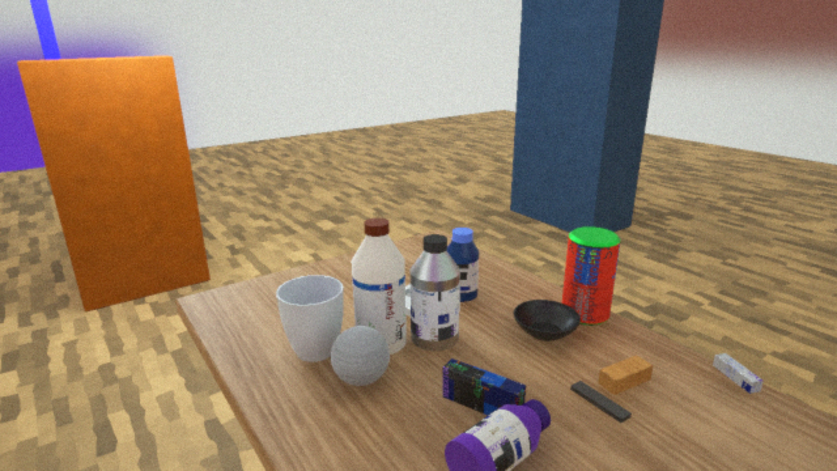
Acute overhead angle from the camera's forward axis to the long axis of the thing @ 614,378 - 62 deg
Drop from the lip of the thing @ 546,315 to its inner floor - 2.4 centimeters
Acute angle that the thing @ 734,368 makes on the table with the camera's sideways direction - 76 deg
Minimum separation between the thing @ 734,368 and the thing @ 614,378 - 8.9 centimeters
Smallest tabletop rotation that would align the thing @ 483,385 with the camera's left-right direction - 33 deg
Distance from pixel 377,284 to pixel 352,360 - 9.6 centimeters
